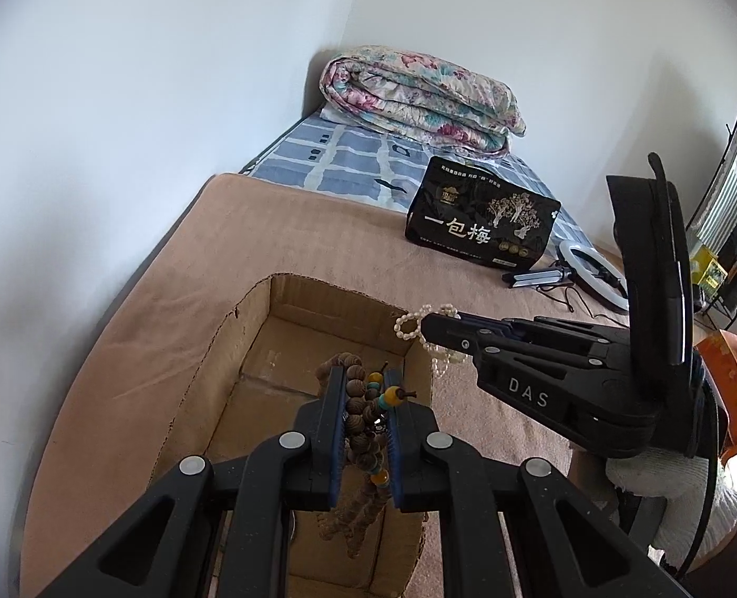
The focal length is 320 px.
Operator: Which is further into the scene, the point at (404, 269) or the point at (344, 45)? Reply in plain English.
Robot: The point at (344, 45) is more distant.
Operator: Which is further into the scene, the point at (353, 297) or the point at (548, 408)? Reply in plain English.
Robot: The point at (353, 297) is more distant.
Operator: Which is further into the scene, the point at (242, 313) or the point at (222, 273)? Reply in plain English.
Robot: The point at (222, 273) is more distant.
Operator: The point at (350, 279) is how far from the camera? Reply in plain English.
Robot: The camera is 41.9cm from the point at (350, 279).
